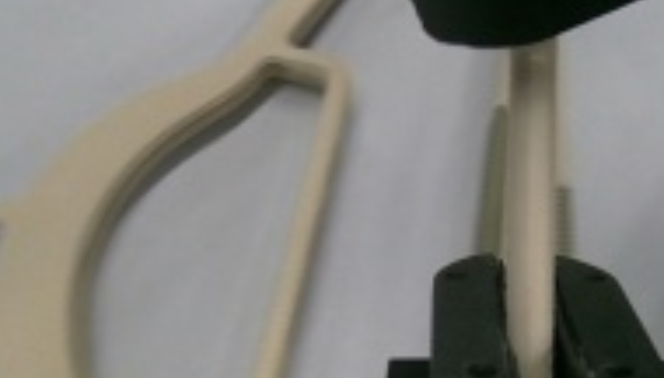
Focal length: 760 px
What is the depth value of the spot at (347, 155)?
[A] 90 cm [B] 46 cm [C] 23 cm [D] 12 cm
[C] 23 cm
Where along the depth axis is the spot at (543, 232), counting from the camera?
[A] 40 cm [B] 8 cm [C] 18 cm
[B] 8 cm
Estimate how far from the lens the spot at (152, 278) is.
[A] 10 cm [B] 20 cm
[B] 20 cm
